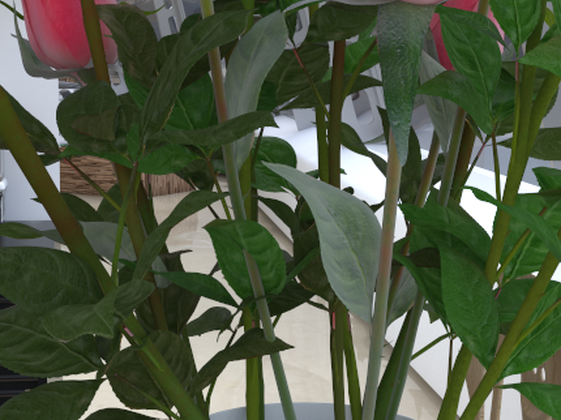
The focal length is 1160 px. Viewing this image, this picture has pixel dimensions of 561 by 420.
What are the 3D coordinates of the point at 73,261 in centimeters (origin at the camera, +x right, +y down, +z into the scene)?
(-6, 2, 36)

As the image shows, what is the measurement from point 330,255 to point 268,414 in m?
0.19

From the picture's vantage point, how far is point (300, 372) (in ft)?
15.4

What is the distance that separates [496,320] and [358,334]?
493 centimetres

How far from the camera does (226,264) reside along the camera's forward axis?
437mm

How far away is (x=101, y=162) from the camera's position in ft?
33.0

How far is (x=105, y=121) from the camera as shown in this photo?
38cm

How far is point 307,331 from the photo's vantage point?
5.37m

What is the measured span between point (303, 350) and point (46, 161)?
15.1 feet

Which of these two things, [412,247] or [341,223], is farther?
[412,247]

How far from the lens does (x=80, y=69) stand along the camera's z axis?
1.60 ft

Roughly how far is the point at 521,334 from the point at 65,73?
22 centimetres

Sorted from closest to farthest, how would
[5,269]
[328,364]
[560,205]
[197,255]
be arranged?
[5,269]
[560,205]
[328,364]
[197,255]

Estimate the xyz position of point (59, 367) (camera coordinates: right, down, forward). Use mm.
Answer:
(-80, 57, 418)

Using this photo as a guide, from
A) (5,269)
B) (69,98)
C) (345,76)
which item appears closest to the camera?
(5,269)

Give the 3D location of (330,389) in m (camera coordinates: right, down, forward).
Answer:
(0.19, 0.69, 4.47)

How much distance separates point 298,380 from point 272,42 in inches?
167

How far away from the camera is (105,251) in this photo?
19.5 inches

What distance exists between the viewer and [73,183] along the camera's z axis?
33.8 ft

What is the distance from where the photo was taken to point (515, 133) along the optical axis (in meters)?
0.43

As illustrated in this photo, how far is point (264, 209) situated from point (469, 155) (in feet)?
27.2

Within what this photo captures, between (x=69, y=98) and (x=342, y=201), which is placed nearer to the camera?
(x=342, y=201)
